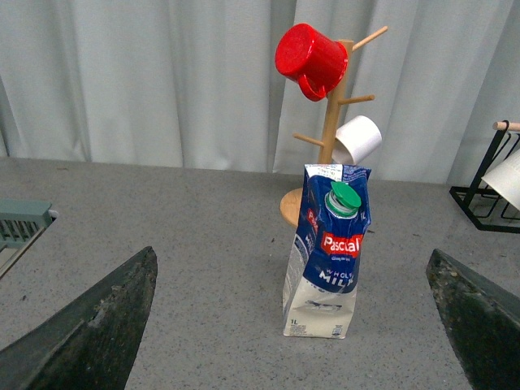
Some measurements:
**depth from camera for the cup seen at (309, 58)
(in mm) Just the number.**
389

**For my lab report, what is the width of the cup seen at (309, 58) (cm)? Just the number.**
7

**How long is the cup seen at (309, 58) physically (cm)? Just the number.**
9

